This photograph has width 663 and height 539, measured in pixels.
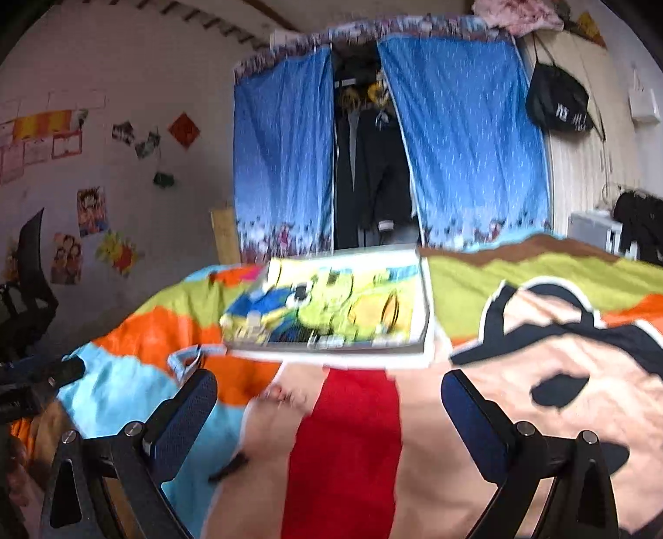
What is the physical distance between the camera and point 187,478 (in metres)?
0.198

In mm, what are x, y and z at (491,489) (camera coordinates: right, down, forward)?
(147, 192, 146)

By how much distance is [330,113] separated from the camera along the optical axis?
3.749ft

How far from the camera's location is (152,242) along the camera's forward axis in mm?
1944

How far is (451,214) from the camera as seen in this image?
110.8 cm

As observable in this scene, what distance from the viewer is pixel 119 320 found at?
1.625 metres

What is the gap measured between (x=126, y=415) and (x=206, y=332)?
28.3 centimetres

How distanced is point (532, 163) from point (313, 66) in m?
1.133

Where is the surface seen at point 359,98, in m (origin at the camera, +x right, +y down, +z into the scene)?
(0.140, -0.874, 1.160)

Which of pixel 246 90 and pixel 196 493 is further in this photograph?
pixel 246 90

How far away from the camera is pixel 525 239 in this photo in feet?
1.944

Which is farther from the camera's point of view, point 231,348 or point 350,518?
point 231,348

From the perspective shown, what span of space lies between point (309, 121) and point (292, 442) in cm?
132.1

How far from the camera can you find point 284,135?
126.2 cm

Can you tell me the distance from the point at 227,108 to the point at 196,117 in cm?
51.8

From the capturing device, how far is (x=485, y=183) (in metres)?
1.001

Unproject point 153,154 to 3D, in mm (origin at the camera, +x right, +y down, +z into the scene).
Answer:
(-1590, -1082, 1873)

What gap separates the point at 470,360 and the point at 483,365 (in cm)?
2.3

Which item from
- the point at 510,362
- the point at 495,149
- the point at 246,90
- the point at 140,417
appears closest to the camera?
the point at 140,417

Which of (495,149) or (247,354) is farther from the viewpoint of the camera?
(495,149)

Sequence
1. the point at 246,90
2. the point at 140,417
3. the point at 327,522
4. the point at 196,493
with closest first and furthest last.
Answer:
the point at 327,522 → the point at 196,493 → the point at 140,417 → the point at 246,90

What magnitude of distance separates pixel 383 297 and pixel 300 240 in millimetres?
970

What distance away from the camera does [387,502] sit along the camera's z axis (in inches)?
6.65
